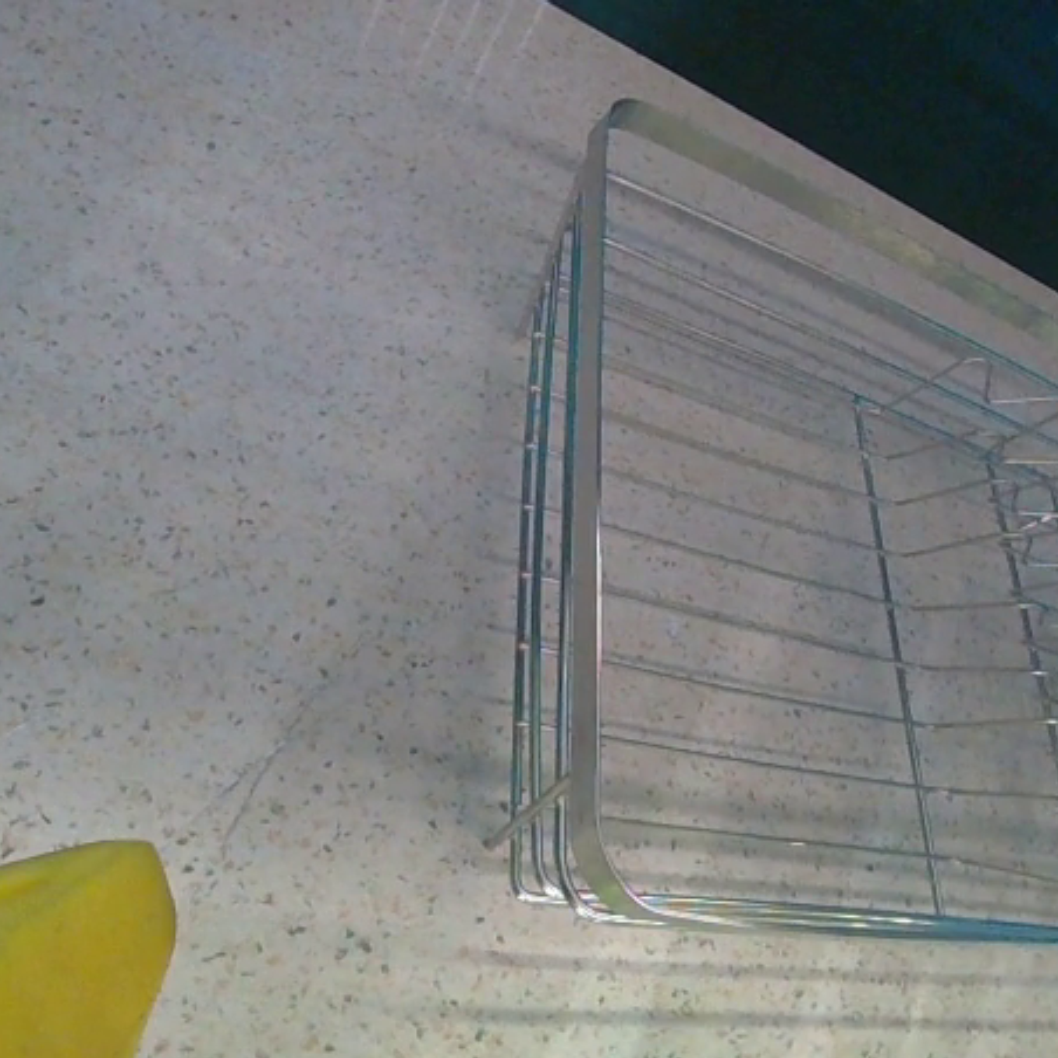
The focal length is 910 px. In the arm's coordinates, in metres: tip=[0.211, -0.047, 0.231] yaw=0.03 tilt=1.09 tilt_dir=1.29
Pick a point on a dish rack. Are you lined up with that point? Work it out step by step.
Dish rack: pixel (869, 661)
Where the gripper would land if it went straight down: (221, 1017)
Offset right in the picture ≈ 0.275 m
Offset up in the picture ≈ 0.175 m
Picture right, in the arm's axes = (cos(yaw), sin(yaw)) = (cos(0.03), sin(0.03)) = (1.000, 0.030)
Picture up, in the arm's axes = (-sin(yaw), cos(yaw)) = (-0.030, 1.000)
Move = offset right × picture right + offset up × picture up = 0.275 × (1.000, 0.030) + 0.175 × (-0.030, 1.000) = (0.270, 0.183) m
Target = tip + move = (0.211, -0.047) + (0.270, 0.183) = (0.481, 0.136) m
Length of the move = √(0.270² + 0.183²) = 0.326 m
Lined up (within 0.02 m)? 0.326 ≥ 0.02, so no
